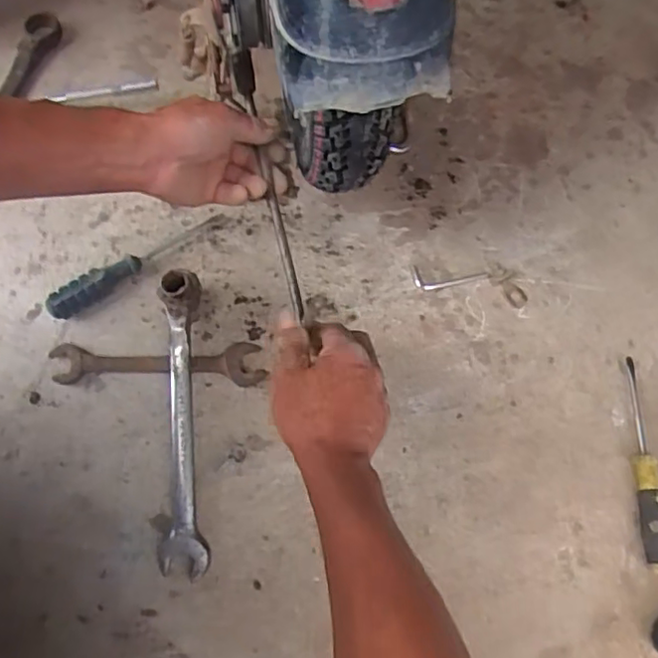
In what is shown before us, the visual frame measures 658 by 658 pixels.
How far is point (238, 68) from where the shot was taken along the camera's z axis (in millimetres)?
582

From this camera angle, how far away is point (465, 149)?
0.720 m

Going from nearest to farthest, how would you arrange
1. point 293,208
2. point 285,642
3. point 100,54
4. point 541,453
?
1. point 285,642
2. point 541,453
3. point 293,208
4. point 100,54

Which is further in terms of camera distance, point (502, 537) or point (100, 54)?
point (100, 54)

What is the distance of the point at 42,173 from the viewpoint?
444 mm

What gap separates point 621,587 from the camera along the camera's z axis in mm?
555

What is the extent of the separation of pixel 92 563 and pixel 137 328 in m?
0.219

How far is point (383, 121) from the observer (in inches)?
16.60

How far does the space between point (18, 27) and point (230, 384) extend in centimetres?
49.8

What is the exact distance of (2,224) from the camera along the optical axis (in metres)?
0.655

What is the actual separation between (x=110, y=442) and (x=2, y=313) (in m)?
0.180

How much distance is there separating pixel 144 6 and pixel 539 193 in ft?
1.760

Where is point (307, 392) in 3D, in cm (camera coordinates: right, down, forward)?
(-1.5, 4.3, 43.2)

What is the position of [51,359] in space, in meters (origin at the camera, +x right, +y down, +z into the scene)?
(-0.268, 0.029, 0.607)

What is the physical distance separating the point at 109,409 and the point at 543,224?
0.487 metres

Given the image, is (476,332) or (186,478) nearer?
(186,478)

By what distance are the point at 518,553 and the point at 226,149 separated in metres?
0.433

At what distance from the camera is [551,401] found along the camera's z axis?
0.611 m

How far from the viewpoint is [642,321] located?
64.5cm

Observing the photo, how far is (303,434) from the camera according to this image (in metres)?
0.420

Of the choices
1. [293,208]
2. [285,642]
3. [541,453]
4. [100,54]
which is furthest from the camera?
[100,54]

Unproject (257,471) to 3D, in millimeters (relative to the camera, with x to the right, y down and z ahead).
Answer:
(-65, 130, 573)

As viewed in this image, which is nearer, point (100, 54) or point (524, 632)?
point (524, 632)
